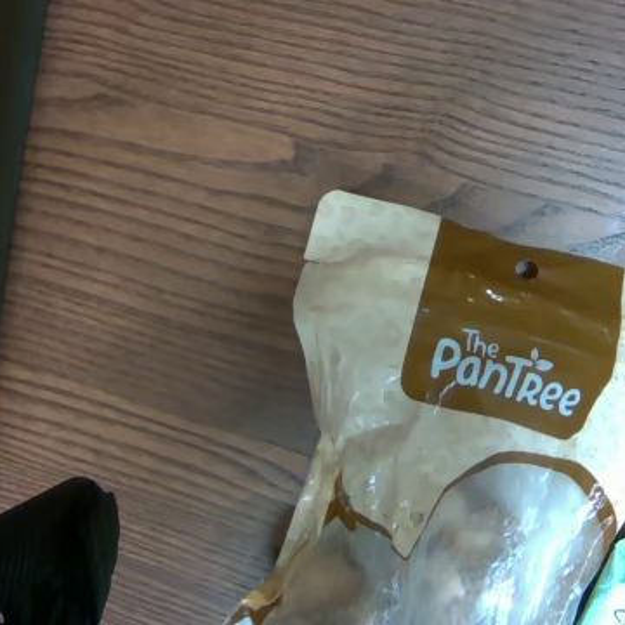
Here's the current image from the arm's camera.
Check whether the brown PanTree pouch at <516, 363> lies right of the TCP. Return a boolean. true
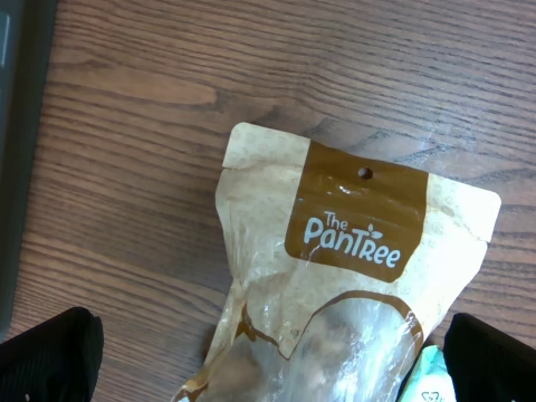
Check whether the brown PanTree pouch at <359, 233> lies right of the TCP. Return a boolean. true
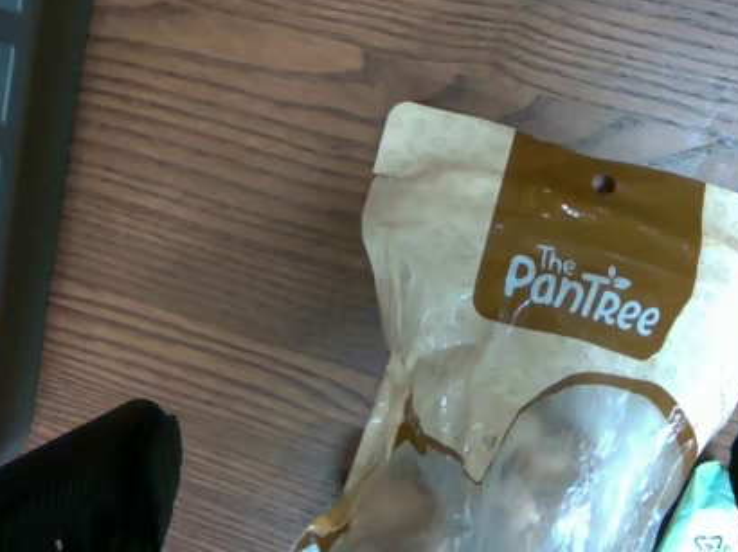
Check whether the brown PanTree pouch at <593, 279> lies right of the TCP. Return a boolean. true
